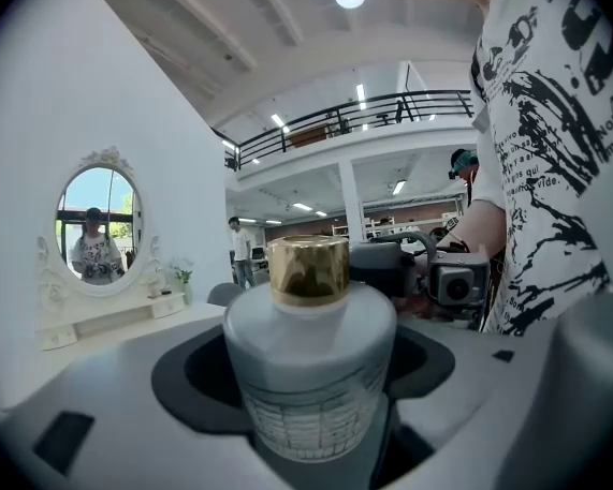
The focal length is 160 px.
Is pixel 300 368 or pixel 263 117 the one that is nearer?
pixel 300 368

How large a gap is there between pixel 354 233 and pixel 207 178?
210.9cm

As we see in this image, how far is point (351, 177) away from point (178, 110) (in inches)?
92.82

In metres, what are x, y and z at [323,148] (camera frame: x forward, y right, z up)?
(2.515, 0.293, 1.669)

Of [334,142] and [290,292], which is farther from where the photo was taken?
[334,142]

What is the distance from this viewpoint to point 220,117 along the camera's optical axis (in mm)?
3441

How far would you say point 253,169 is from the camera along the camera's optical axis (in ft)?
10.091

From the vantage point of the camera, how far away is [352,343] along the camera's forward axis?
66 mm

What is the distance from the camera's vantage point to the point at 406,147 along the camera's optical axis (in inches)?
84.81

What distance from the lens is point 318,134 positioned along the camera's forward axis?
9.087ft

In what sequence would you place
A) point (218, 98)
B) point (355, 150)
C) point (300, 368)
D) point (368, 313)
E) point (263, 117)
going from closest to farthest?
point (300, 368) → point (368, 313) → point (355, 150) → point (218, 98) → point (263, 117)

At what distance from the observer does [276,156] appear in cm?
286.3

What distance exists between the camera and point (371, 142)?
7.564 feet

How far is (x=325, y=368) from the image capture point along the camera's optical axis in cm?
5.9

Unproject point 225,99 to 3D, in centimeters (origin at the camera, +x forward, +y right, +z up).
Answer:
(303.0, -212.1, 374.5)

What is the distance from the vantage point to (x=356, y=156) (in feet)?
7.857

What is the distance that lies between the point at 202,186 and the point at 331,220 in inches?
187.32

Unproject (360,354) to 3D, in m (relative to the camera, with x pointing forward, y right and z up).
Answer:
(0.063, 0.023, -0.049)

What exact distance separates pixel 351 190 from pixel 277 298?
8.654 ft

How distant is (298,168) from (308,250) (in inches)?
119.50

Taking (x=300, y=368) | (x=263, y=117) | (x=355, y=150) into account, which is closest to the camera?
(x=300, y=368)

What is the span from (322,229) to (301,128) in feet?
11.073

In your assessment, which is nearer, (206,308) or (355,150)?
(206,308)
